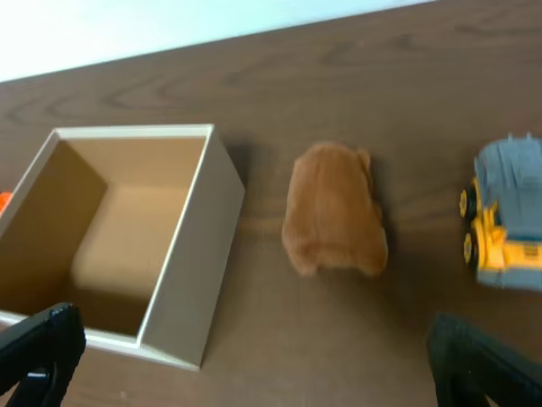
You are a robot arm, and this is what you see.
Pixel (57, 97) appears at a camera distance of 592 mm.
distance from pixel (57, 97) to pixel (477, 308) is roughly 653 mm
From where the picture was taken, pixel (445, 241) is about 325 mm away.
The Euclidean distance from pixel (369, 249) to pixel (232, 239) measures 142 mm.
The distance from the camera to pixel (232, 239) is 369 mm.
Pixel (290, 369) lies at roughly 297 mm from the camera.
The estimated depth of pixel (189, 351) from the camera is 288 mm.
